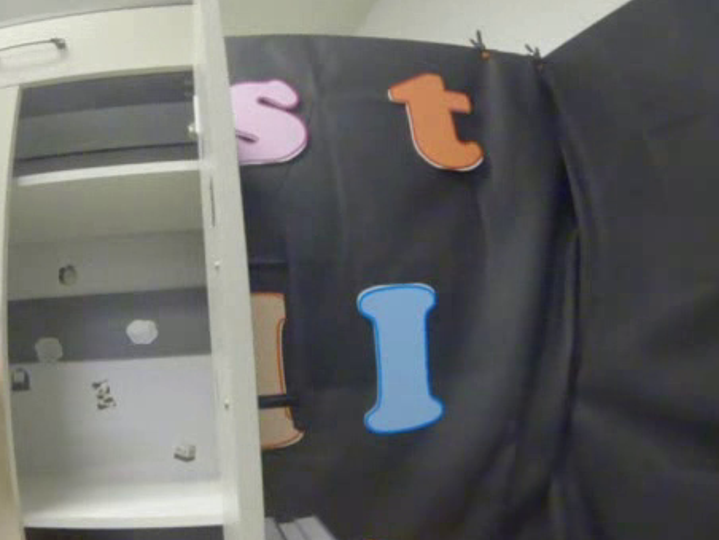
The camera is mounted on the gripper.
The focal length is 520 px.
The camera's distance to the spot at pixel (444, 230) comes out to 106.2 cm.
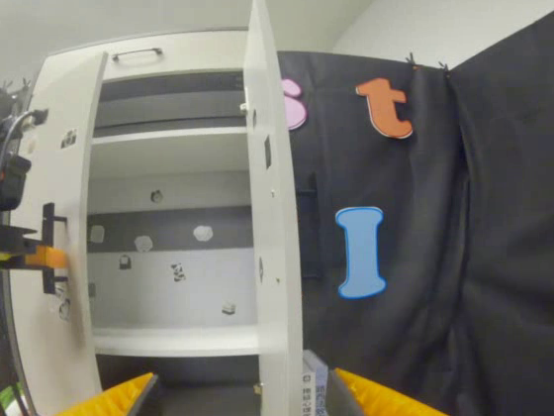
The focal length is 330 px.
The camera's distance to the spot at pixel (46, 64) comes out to 54.1 cm.
